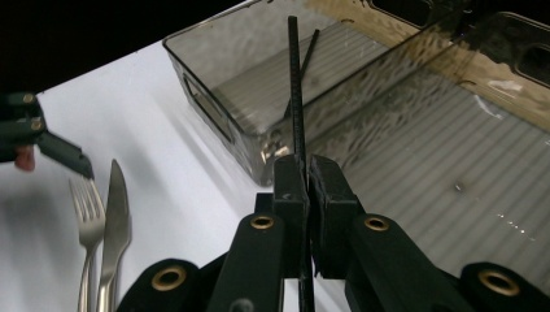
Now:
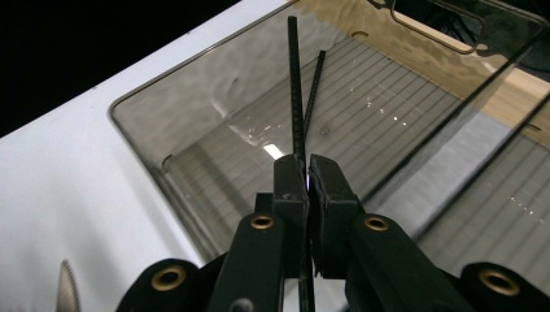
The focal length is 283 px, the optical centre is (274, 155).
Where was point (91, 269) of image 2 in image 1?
[133, 165]
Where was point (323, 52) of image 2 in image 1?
[317, 31]
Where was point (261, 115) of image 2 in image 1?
[267, 71]
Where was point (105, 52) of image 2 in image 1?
[145, 29]
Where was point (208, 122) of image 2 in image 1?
[226, 72]
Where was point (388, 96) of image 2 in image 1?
[365, 61]
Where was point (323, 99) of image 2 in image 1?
[315, 62]
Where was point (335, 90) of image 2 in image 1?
[325, 56]
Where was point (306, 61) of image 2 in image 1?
[304, 37]
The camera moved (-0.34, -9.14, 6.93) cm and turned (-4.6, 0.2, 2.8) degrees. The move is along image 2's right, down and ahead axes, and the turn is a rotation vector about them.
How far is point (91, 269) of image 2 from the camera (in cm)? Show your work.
In image 1: (133, 165)
Lens distortion: small
With the camera's turn undone = (133, 165) rotated by (4.6, -0.2, -2.8) degrees = (132, 149)
Shift in y = 149 - 269 = -120 px
Pixels from centre = 149 - 155 = -6 px
Depth = (focal length * move down - pixels from centre * move ahead) / shift = (283 * (-9.14) - (-6) * 6.93) / (-120) = (-2586.62 - (-41.58)) / (-120) = -2545.04 / (-120) = 21.2 cm
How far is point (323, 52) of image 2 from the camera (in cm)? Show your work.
In image 1: (317, 31)
Lens distortion: small
With the camera's turn undone = (317, 31) rotated by (4.6, -0.2, -2.8) degrees = (311, 1)
Shift in y = 1 - 52 = -51 px
Pixels from centre = 1 - 155 = -154 px
Depth = (focal length * move down - pixels from centre * move ahead) / shift = (283 * (-9.14) - (-154) * 6.93) / (-51) = (-2586.62 - (-1067.22)) / (-51) = -1519.4 / (-51) = 29.8 cm
